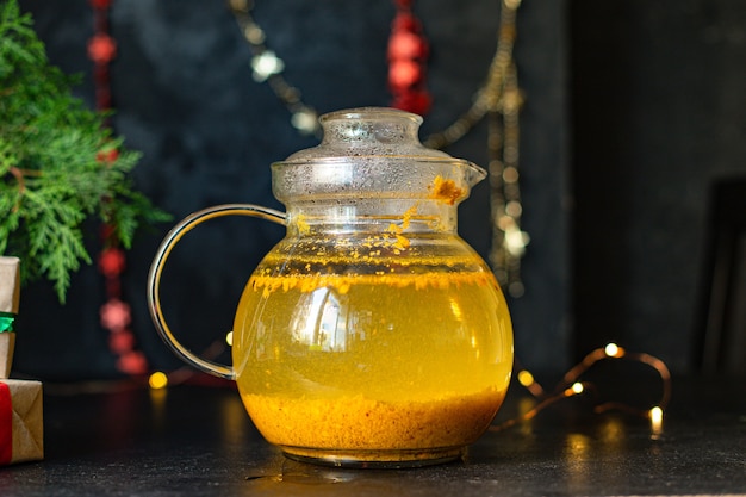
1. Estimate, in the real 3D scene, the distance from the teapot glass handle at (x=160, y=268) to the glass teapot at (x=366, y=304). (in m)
About 0.12 m apart.
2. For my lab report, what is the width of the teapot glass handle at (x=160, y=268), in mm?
My estimate is 72 mm.
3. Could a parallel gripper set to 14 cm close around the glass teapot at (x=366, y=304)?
No
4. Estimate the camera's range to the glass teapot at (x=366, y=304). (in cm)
Close to 78 cm.
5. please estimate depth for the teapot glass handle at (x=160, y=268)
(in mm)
Estimated at 828 mm.
